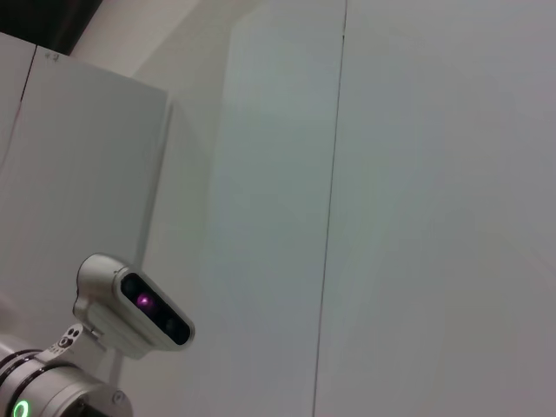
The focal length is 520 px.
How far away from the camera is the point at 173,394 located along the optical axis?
1.010 m

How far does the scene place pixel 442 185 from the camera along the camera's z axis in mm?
586

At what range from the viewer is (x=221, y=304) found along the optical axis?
90.1cm

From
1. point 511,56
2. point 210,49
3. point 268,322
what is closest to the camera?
point 511,56

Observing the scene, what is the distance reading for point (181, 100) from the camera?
1360mm

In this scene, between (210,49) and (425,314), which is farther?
(210,49)

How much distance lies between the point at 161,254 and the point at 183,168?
0.213m

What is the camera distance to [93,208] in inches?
51.81

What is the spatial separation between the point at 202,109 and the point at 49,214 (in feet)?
1.471

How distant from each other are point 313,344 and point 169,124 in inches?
34.52

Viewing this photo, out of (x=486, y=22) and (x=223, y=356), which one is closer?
(x=486, y=22)

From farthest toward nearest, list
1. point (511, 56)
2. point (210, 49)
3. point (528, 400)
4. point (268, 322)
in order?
point (210, 49) > point (268, 322) > point (511, 56) > point (528, 400)

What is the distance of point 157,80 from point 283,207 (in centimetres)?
88.8

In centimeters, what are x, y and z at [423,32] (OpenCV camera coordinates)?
(17.4, -22.2, 66.1)

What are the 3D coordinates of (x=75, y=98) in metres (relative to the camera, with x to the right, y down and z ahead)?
(-0.525, -0.282, 1.336)

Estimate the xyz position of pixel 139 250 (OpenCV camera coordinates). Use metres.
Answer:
(-0.367, 0.102, 1.341)

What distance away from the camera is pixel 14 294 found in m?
1.218

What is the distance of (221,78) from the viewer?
1.172 meters

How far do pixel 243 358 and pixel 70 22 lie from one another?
2265 millimetres

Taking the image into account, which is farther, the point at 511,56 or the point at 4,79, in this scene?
the point at 4,79

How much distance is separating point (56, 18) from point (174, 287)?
2.092 meters

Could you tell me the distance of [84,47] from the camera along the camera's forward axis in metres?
2.443

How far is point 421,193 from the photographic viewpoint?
0.607 m
